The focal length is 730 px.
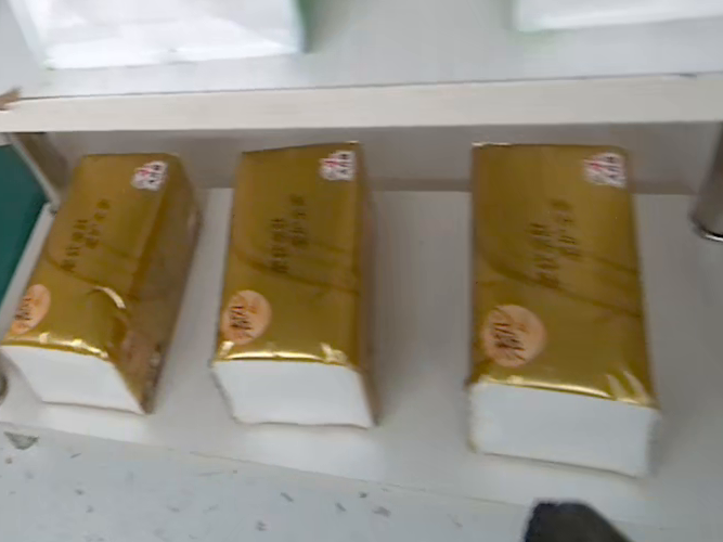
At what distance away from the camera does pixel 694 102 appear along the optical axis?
19.7 cm

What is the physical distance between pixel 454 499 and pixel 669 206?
8.99 inches

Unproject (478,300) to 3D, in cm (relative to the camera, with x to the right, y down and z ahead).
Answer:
(5.5, 1.1, 42.0)

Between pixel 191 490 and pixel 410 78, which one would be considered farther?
pixel 191 490

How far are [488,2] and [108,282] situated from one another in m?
0.306

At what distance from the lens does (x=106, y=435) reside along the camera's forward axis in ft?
1.532

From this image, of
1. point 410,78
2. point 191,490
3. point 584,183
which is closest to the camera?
point 410,78

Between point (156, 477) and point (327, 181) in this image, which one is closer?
point (327, 181)

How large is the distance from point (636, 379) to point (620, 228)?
82mm

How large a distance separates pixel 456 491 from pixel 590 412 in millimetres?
88

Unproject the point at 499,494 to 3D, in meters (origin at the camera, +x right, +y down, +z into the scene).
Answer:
(0.064, 0.105, 0.439)

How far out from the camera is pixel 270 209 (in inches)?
18.16

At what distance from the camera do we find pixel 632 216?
0.440 metres

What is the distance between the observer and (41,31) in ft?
0.673

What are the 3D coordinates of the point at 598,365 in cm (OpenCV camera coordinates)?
(10.1, 3.6, 39.0)

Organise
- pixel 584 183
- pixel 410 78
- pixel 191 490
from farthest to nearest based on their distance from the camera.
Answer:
1. pixel 191 490
2. pixel 584 183
3. pixel 410 78

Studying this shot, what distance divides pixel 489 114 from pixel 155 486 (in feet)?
1.319

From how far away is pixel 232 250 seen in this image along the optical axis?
451 millimetres

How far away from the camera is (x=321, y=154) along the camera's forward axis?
1.573ft

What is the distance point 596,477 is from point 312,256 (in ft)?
0.575

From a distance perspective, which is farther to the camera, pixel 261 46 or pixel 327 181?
pixel 327 181

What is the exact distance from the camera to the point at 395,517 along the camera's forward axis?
0.506 meters

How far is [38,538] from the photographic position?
50.4cm
